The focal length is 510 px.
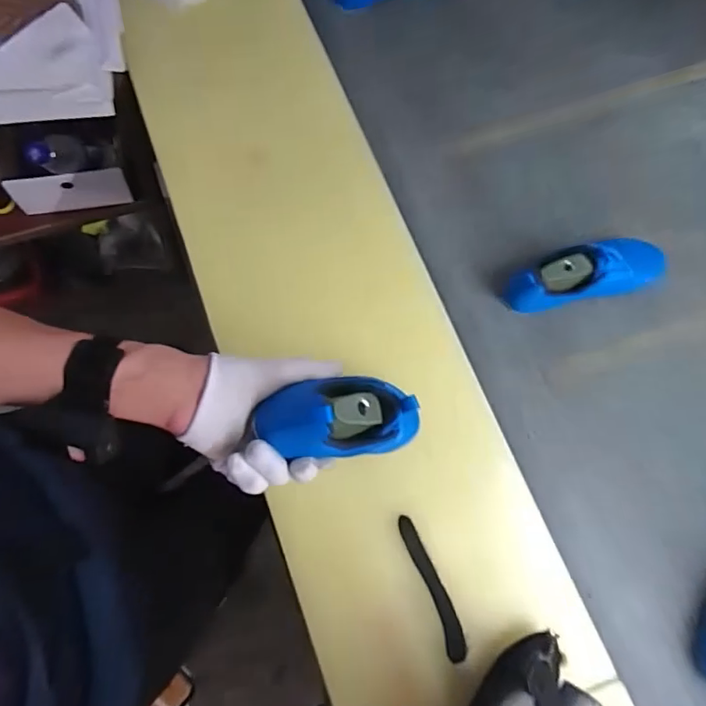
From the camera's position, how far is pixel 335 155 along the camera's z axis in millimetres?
641

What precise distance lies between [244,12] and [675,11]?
2.380ft

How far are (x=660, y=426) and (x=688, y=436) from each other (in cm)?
3.2

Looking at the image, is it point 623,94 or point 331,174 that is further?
point 623,94

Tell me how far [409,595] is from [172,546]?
0.858 ft

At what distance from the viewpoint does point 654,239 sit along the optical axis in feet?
2.508

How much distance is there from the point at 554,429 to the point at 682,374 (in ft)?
0.579

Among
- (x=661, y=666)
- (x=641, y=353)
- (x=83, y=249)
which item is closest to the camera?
(x=661, y=666)

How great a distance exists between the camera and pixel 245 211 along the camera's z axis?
642mm

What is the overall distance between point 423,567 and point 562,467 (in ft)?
0.759

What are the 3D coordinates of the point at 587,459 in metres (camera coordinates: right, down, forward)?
(0.271, 0.124, 0.666)

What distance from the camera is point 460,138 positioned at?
2.557 feet

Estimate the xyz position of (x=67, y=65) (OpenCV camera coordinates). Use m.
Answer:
(-0.370, -0.372, 0.596)

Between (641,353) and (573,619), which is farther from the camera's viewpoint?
(641,353)

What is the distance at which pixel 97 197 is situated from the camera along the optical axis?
0.860m

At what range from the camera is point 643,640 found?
2.040 feet

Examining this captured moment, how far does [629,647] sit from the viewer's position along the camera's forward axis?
24.34 inches

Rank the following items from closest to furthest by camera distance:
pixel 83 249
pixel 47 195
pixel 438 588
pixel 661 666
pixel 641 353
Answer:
pixel 438 588
pixel 661 666
pixel 641 353
pixel 47 195
pixel 83 249

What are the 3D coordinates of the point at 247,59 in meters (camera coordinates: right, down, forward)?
(-0.137, -0.375, 0.623)

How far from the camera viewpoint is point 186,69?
0.639 meters

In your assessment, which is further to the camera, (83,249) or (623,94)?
(83,249)

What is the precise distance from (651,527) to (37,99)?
35.84 inches

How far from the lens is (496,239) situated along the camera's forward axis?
0.736m
